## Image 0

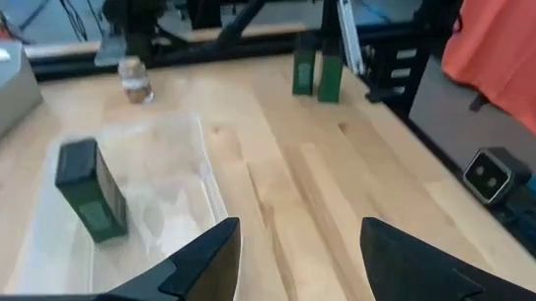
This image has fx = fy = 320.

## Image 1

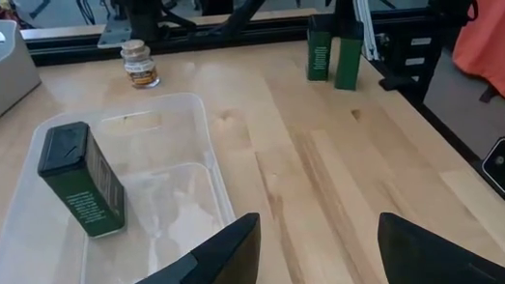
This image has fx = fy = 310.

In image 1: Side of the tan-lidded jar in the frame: left.
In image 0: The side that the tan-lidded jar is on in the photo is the left.
